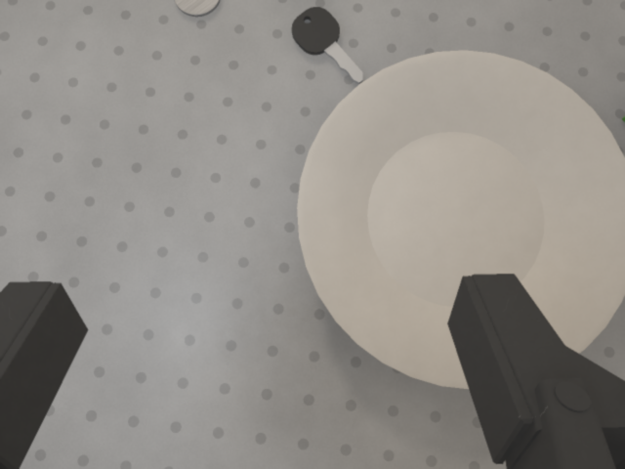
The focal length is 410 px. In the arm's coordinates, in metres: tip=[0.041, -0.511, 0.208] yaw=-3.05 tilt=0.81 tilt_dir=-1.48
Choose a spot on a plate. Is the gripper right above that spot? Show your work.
Plate: pixel (461, 205)
Spot straight below the gripper: (290, 290)
Gap right in the image ≈ 0.085 m
Gap up in the image ≈ 0.040 m
Image right, in the arm's axes = (cos(yaw), sin(yaw)) = (cos(-3.05), sin(-3.05)) = (-0.996, -0.091)
Image up, in the arm's axes = (-sin(yaw), cos(yaw)) = (0.091, -0.996)
Move = gap right × image right + gap up × image up = 0.085 × (-0.996, -0.091) + 0.040 × (0.091, -0.996) = (-0.081, -0.048) m
Goal = tip + move = (0.041, -0.511) + (-0.081, -0.048) = (-0.040, -0.559) m
Distance to move = √((-0.081)² + (-0.048)²) = 0.094 m
Lined up (within 0.02 m)? 0.094 ≥ 0.02, so no
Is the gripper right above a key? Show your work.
Key: pixel (323, 39)
Spot straight below the gripper: (290, 290)
Gap right in the image ≈ 0.019 m
Gap up in the image ≈ 0.130 m
Image right, in the arm's axes = (cos(yaw), sin(yaw)) = (cos(-3.05), sin(-3.05)) = (-0.996, -0.091)
Image up, in the arm's axes = (-sin(yaw), cos(yaw)) = (0.091, -0.996)
Move = gap right × image right + gap up × image up = 0.019 × (-0.996, -0.091) + 0.130 × (0.091, -0.996) = (-0.007, -0.131) m
Goal = tip + move = (0.041, -0.511) + (-0.007, -0.131) = (0.034, -0.642) m
Distance to move = √((-0.007)² + (-0.131)²) = 0.131 m
Lined up (within 0.02 m)? 0.131 ≥ 0.02, so no
